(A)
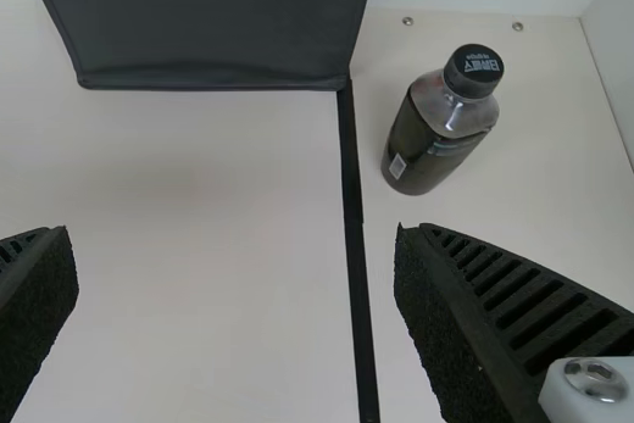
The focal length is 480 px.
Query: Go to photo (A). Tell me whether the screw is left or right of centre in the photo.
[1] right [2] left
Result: 1
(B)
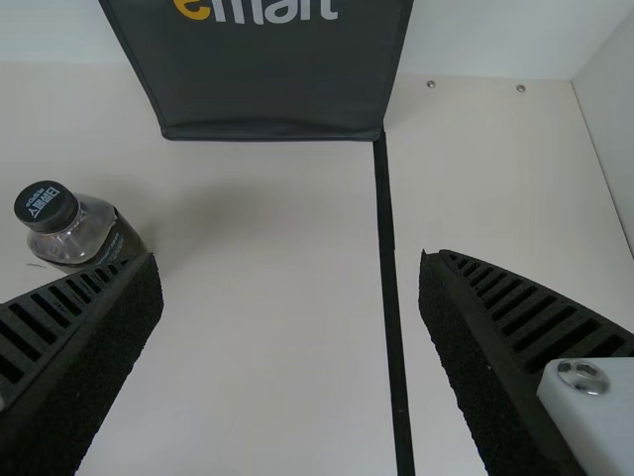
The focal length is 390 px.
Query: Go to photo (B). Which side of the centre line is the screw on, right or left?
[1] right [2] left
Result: 1
